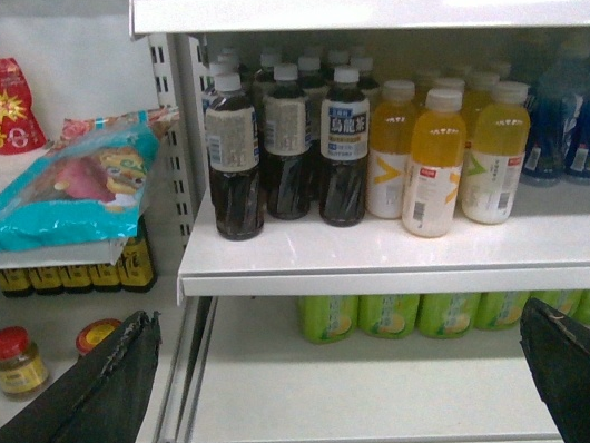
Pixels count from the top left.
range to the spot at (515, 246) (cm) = 57.6
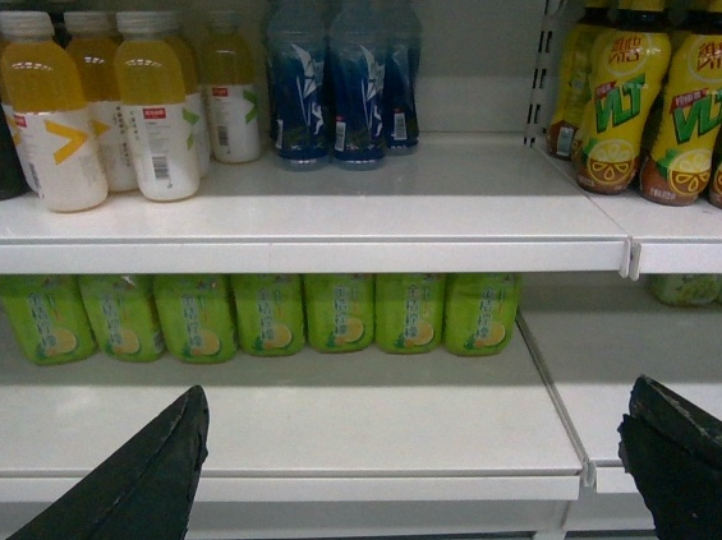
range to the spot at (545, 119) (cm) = 77.0
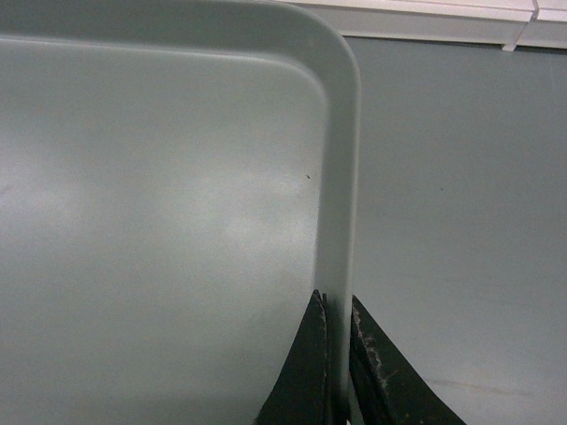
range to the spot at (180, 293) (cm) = 10.6
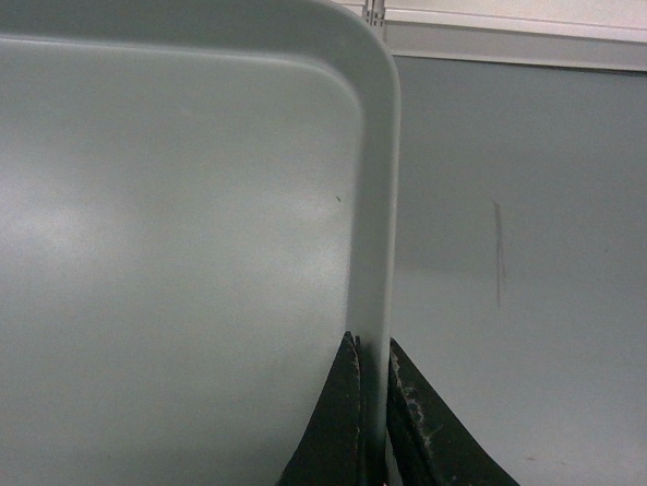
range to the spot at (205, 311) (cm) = 10.7
